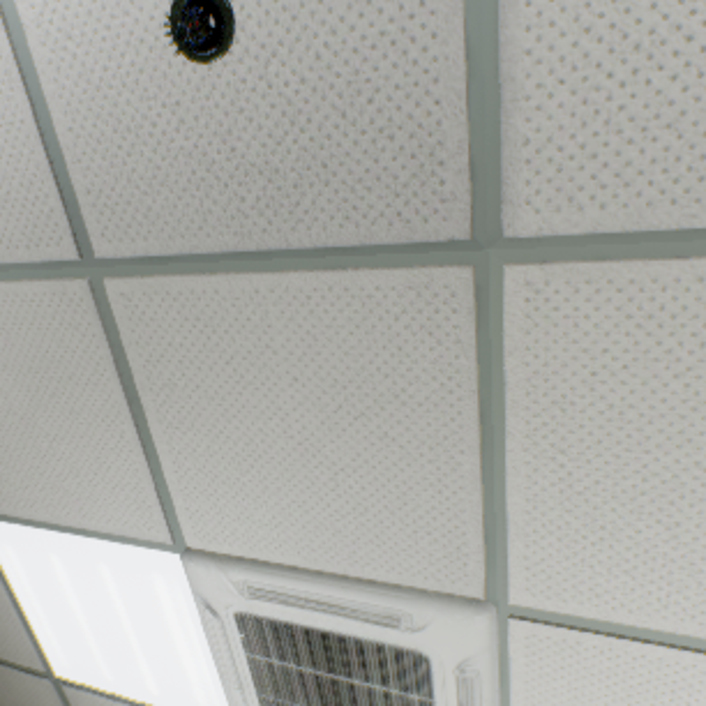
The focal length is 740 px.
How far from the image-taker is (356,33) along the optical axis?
57.4 inches

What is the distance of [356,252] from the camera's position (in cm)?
168

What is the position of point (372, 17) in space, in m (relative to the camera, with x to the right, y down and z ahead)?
(0.02, -0.59, 1.44)

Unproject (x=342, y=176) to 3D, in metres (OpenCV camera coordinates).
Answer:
(-0.03, -0.35, 1.59)

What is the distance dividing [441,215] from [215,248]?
53 cm

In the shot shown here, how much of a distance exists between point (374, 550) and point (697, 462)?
821mm

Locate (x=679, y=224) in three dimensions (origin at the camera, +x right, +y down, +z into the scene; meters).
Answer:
(0.55, -0.21, 1.46)

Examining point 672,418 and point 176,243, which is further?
point 176,243

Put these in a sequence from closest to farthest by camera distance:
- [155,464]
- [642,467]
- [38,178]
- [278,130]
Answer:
1. [278,130]
2. [642,467]
3. [38,178]
4. [155,464]

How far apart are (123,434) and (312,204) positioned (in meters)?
0.98

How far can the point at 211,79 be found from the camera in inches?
62.0

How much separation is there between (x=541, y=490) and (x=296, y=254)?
0.79m

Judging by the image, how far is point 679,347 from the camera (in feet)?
5.12

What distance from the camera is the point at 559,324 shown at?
1.61 m

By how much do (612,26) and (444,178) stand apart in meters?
0.35

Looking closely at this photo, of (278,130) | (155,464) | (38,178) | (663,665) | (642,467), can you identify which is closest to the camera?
(278,130)

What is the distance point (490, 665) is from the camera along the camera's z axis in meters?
2.10

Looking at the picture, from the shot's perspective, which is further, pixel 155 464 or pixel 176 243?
pixel 155 464

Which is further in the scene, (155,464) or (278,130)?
(155,464)

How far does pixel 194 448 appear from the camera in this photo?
2.10m

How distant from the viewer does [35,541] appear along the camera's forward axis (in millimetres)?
2613

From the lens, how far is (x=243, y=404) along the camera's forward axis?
1963 millimetres

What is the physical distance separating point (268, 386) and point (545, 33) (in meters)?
0.96
